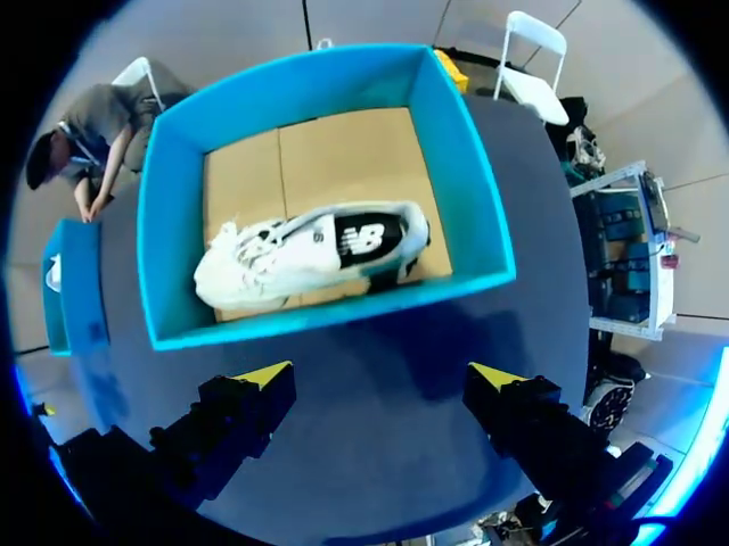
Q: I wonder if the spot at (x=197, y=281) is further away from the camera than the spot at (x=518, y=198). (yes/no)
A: No.
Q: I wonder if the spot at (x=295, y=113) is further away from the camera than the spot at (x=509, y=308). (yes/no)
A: No.
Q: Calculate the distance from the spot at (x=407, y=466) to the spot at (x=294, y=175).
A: 50.7 centimeters.
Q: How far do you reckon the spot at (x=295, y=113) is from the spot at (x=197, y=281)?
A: 27.3 centimeters.
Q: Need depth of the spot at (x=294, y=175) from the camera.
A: 30.5 centimeters.
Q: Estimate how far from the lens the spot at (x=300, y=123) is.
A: 30.3 centimeters.
